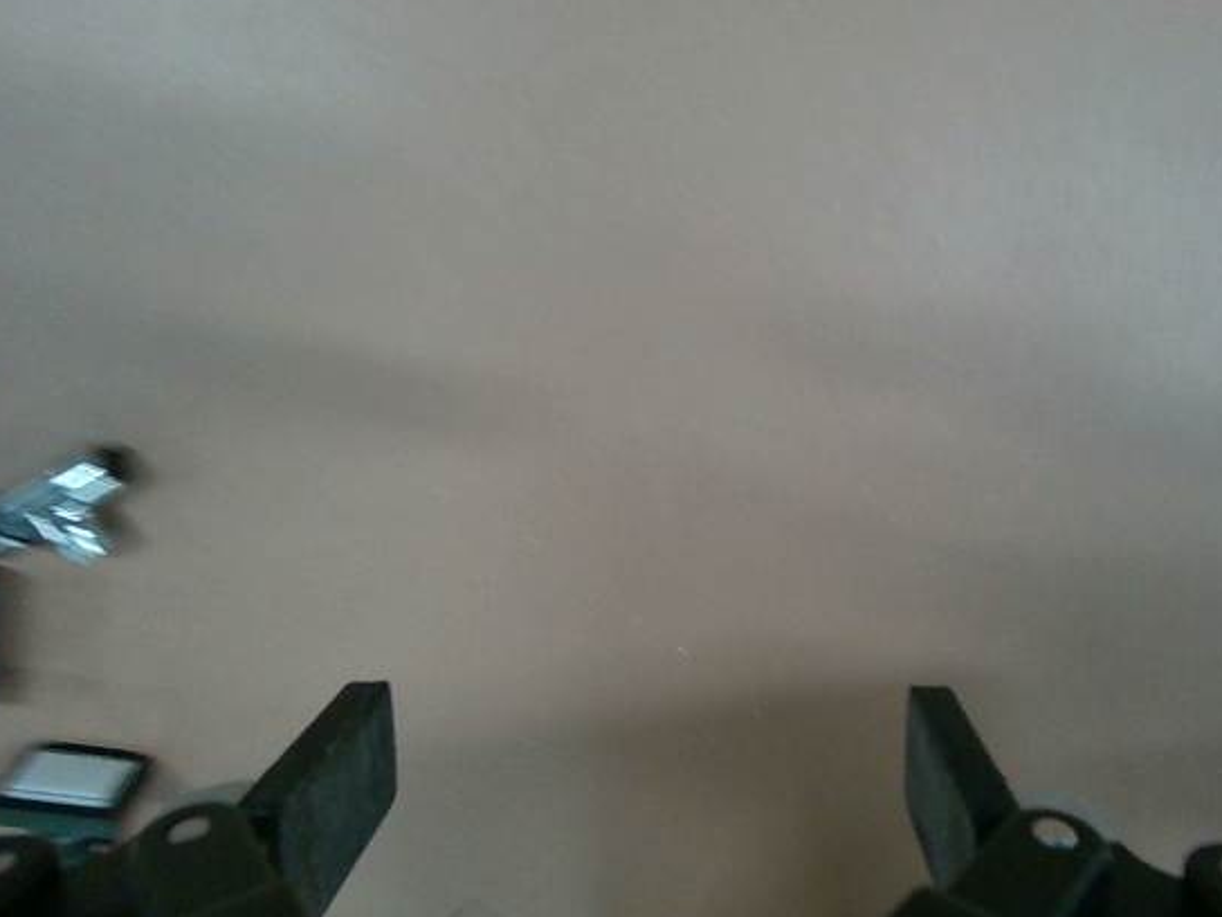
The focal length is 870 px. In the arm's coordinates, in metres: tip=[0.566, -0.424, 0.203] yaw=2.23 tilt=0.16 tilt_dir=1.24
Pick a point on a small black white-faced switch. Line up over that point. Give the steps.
Small black white-faced switch: pixel (66, 778)
Going straight down, the gripper lands at: (634, 444)
Error right in the picture ~ -0.243 m
Error up in the picture ~ -0.131 m
Picture right, in the arm's axes = (cos(yaw), sin(yaw)) = (cos(2.23), sin(2.23)) = (-0.612, 0.790)
Picture up, in the arm's axes = (-sin(yaw), cos(yaw)) = (-0.790, -0.612)
Move = error right * picture right + error up * picture up = -0.243 * (-0.612, 0.790) + (-0.131) * (-0.790, -0.612) = (0.252, -0.112) m
Target = tip + move = (0.566, -0.424) + (0.252, -0.112) = (0.818, -0.536) m
Length of the move = sqrt(0.252**2 + (-0.112)**2) = 0.276 m
Lined up to begin with (within 0.02 m)? 0.276 >= 0.02, so no
